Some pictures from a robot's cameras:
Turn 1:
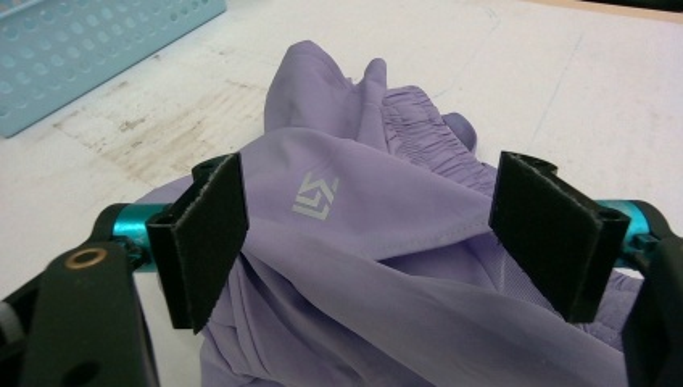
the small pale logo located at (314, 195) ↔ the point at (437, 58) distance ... 212 mm.
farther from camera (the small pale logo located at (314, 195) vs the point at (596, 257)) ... The small pale logo located at (314, 195).
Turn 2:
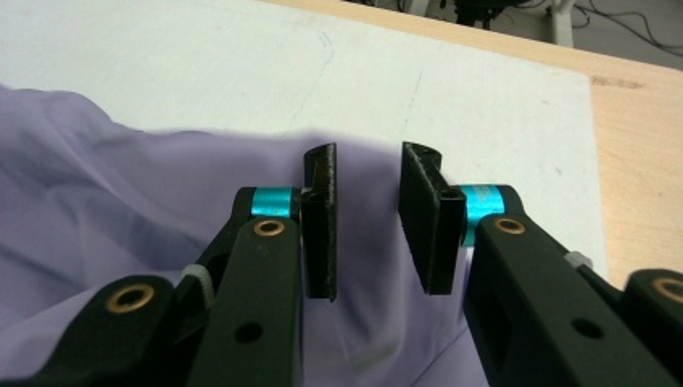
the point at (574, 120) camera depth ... 243 mm.
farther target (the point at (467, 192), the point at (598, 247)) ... The point at (598, 247).
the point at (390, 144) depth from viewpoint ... 226 mm.
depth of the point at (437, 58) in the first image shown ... 306 mm.
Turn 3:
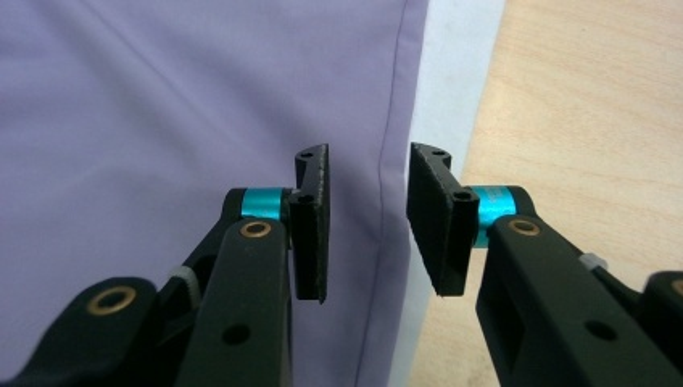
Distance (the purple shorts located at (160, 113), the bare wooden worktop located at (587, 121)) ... 190 mm.
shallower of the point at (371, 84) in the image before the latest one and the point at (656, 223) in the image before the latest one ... The point at (656, 223) in the image before the latest one.
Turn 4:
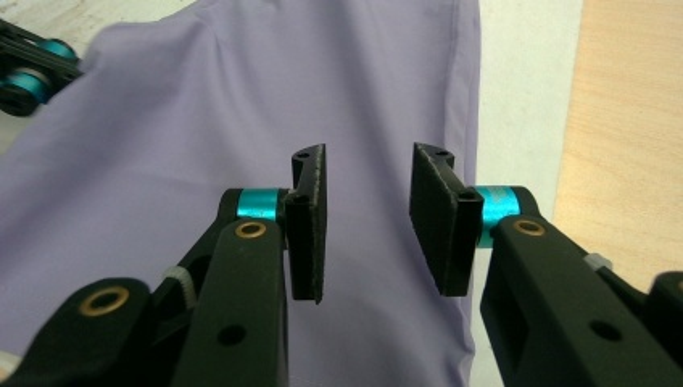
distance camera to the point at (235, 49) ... 231 mm.
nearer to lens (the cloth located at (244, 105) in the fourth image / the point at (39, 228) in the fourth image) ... The point at (39, 228) in the fourth image.
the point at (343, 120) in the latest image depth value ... 193 mm.
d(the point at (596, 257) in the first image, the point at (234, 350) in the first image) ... 127 mm.
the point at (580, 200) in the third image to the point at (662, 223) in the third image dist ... 33 mm.
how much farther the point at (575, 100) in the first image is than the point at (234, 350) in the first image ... 112 mm.
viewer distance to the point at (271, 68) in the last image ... 219 mm.
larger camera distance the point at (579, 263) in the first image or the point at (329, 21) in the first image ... The point at (329, 21) in the first image.
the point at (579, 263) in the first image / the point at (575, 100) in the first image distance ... 231 mm.
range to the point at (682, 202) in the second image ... 210 mm.
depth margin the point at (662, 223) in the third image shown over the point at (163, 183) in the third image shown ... 21 mm.
